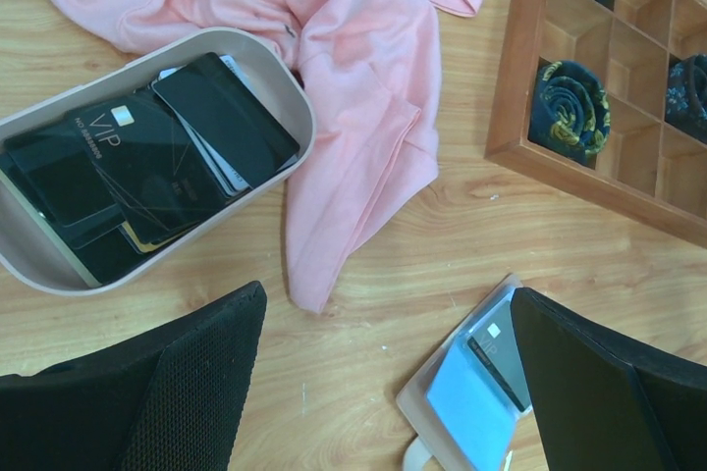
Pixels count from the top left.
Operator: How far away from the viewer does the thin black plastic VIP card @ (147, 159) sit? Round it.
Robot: 0.25 metres.
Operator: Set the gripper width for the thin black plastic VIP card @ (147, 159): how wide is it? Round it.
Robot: 0.05 metres.
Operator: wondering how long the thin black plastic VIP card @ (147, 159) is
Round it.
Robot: 0.09 metres.
